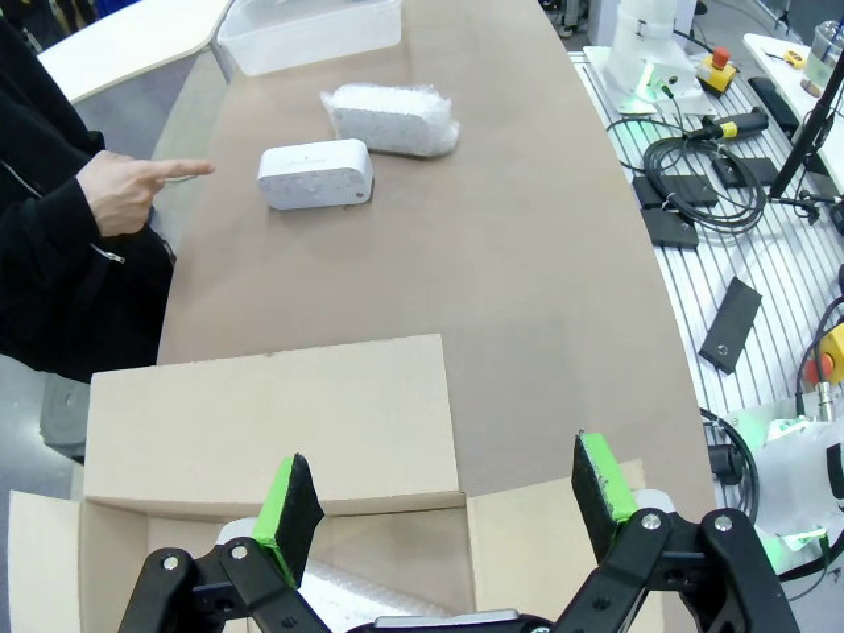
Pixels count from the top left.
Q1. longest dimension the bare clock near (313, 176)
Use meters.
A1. ~0.141m

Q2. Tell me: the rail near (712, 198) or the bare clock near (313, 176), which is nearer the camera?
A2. the bare clock

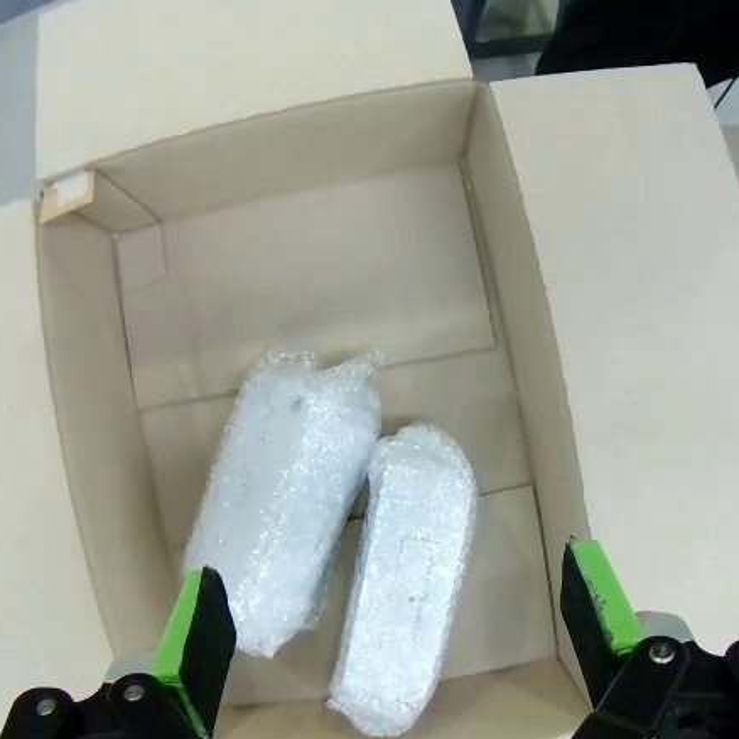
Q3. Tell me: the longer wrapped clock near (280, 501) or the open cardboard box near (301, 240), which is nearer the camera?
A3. the longer wrapped clock

